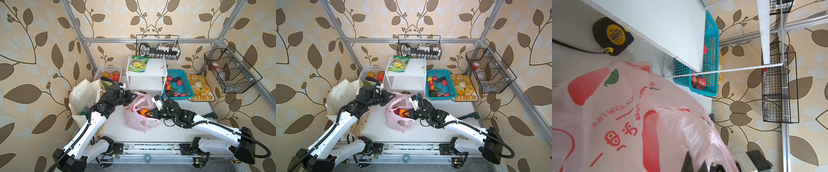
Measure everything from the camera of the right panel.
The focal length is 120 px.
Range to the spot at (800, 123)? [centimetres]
57.2 centimetres

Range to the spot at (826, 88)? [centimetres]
54.4 centimetres

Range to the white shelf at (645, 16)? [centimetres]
19.9 centimetres

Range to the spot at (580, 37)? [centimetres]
26.0 centimetres

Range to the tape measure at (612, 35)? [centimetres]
27.7 centimetres

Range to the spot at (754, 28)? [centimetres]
73.1 centimetres

